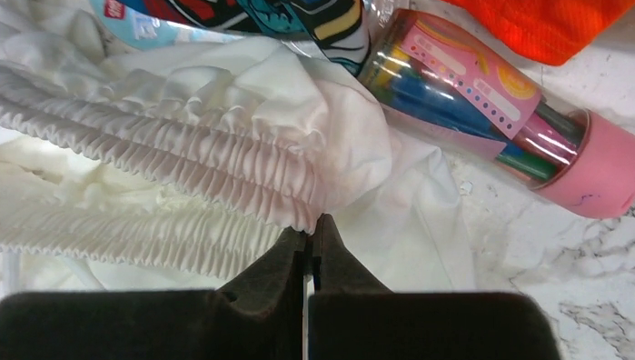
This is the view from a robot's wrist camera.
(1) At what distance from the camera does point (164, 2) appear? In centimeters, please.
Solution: 18.5 cm.
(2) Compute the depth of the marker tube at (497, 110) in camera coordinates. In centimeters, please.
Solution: 15.6 cm.
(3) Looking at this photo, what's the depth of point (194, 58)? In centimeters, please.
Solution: 17.3 cm.
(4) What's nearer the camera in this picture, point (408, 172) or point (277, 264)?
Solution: Point (277, 264).
